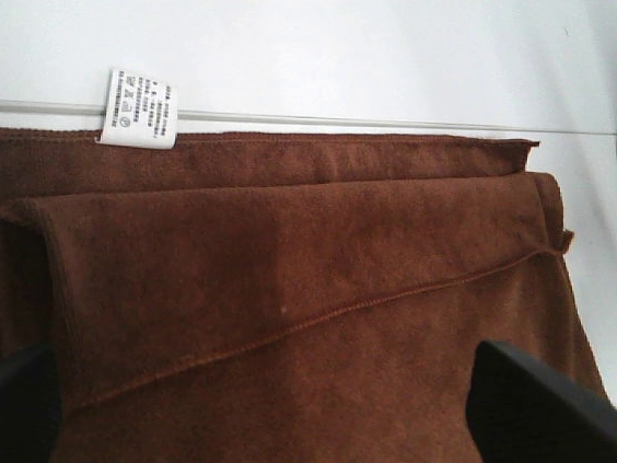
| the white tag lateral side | Left. |
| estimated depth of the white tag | 21.0 centimeters. |
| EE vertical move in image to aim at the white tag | Up. |
